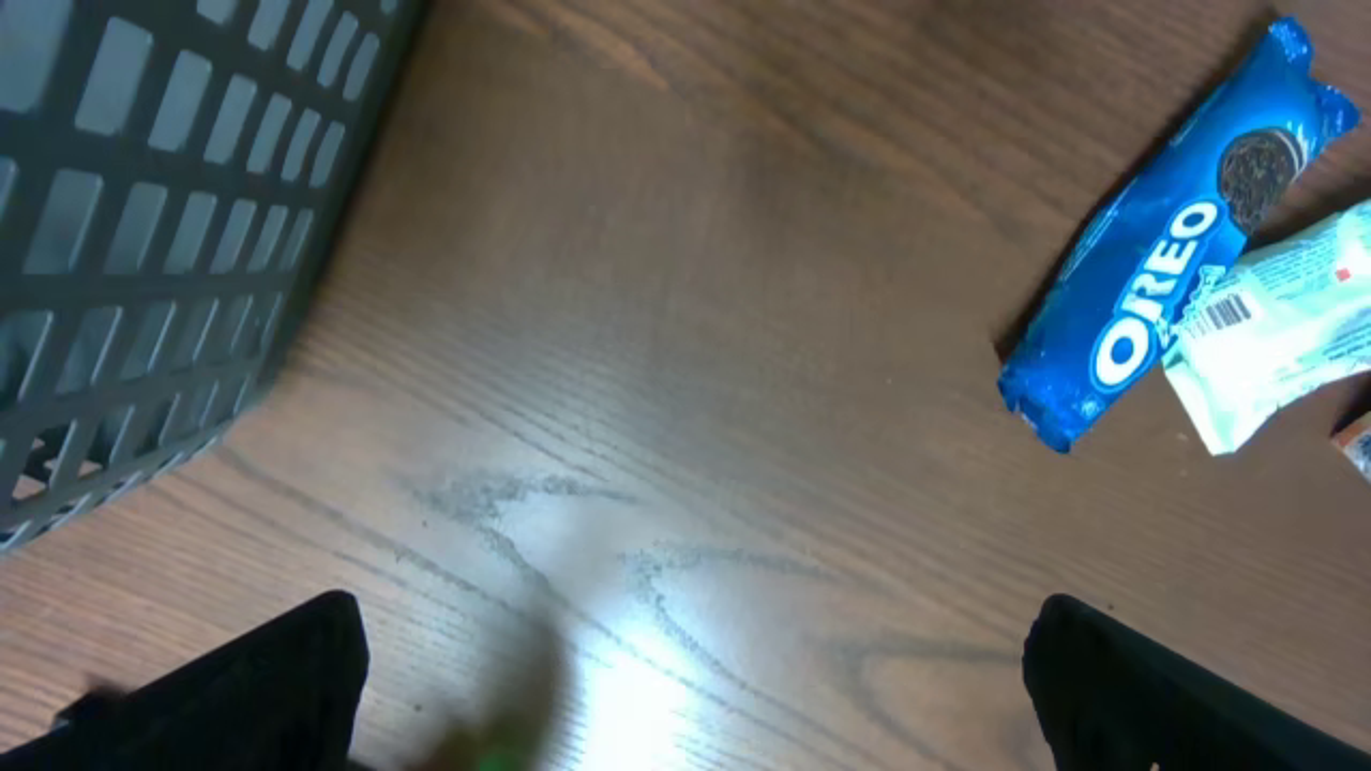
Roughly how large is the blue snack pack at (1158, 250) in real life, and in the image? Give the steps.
Physical span ≈ 17.9 cm
Endpoints: (1022, 412), (1308, 73)
Span in pixels = √((1308 − 1022)² + (412 − 73)²) = 444 px
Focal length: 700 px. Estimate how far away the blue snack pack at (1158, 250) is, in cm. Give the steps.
Depth = focal length × physical span ÷ span in pixels = 700 × 17.9 ÷ 444 = 28.2 cm
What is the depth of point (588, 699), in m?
0.36
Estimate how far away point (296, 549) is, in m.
0.35
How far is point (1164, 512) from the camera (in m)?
0.34
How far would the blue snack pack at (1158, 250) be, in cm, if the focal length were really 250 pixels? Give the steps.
Depth = focal length × physical span ÷ span in pixels = 250 × 17.9 ÷ 444 = 10.1 cm
